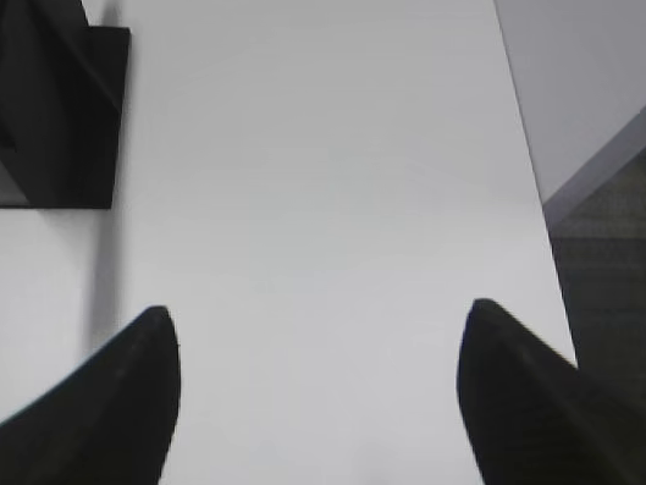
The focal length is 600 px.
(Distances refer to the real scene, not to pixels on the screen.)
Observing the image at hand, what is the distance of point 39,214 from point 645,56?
1.265 feet

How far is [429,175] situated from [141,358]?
0.376 m

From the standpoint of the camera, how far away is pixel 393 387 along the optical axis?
383 mm

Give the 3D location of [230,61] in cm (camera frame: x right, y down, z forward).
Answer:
(-7.2, -14.1, 46.7)

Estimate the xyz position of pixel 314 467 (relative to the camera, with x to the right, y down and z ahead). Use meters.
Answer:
(-0.005, 0.133, 0.360)

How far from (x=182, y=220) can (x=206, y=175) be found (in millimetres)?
39

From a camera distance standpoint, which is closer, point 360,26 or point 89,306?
point 89,306

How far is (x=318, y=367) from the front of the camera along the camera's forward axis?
38.2 centimetres

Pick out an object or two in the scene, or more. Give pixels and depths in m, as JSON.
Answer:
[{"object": "stand", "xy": [53, 92], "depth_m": 0.374}]

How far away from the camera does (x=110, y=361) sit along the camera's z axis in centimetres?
9.3

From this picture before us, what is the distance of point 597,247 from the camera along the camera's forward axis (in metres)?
1.283

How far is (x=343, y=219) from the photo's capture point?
1.394 ft

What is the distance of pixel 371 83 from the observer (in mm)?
476

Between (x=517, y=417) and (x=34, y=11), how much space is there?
345 millimetres

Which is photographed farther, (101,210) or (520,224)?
(520,224)

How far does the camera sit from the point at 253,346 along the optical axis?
0.382 m

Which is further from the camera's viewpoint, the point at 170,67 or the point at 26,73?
the point at 170,67

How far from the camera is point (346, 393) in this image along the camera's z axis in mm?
378
